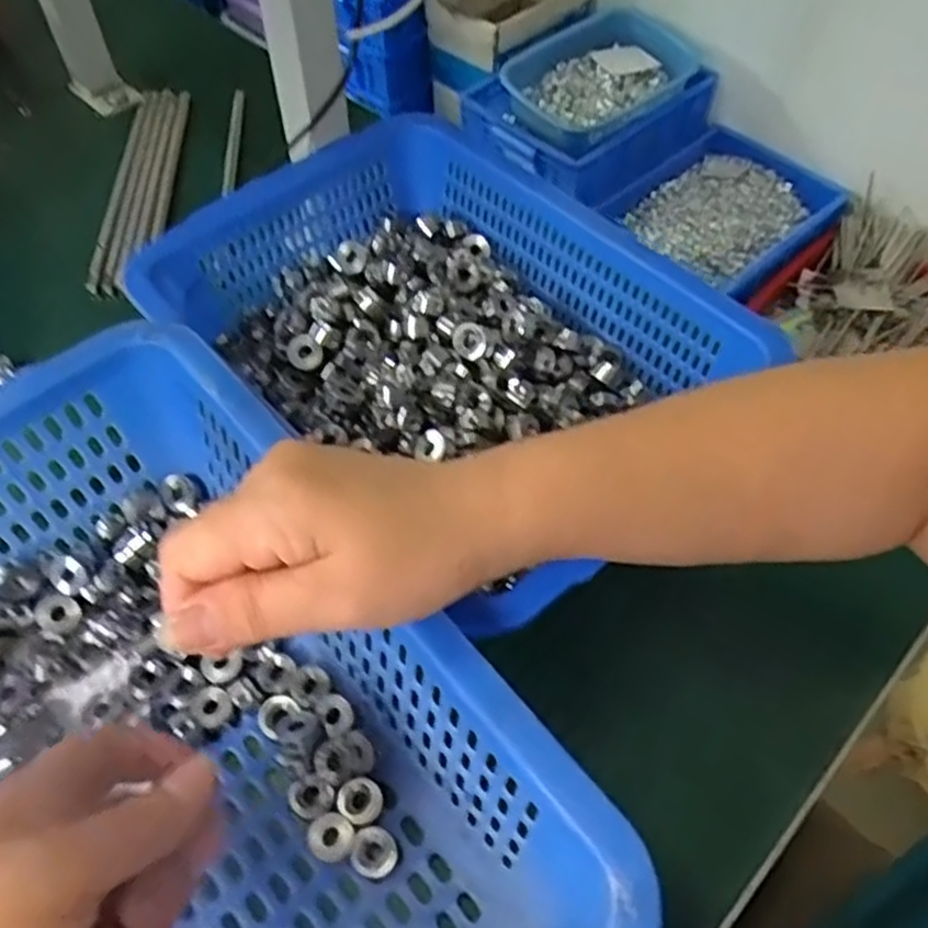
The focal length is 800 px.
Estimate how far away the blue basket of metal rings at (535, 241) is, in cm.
45.0
